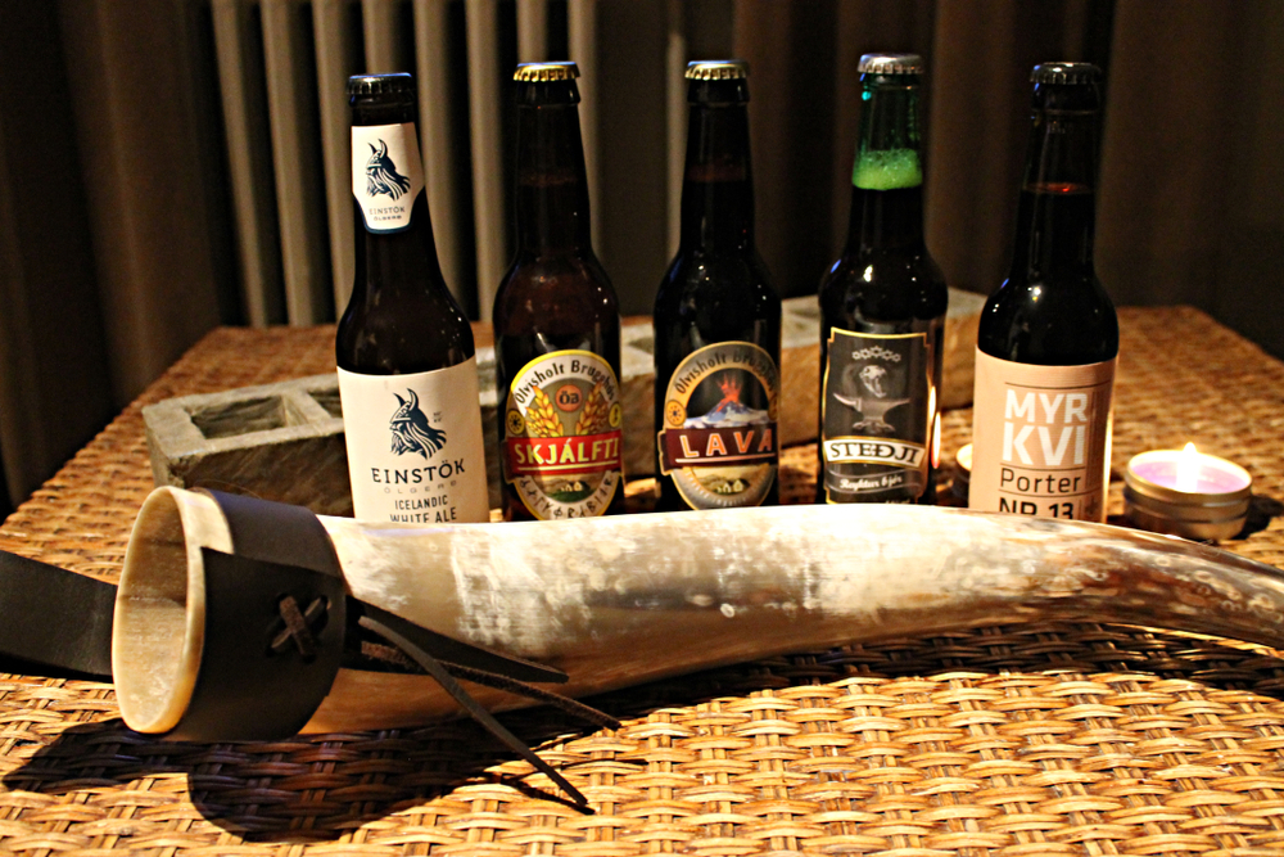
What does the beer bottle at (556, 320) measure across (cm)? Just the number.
5.8

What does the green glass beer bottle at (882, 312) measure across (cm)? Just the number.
5.8

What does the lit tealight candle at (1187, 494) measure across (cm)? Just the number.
6.1

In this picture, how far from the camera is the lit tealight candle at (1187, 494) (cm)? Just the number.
82.7

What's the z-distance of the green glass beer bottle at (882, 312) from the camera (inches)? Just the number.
31.4

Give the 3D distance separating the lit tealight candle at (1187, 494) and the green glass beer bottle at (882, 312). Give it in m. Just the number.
0.175

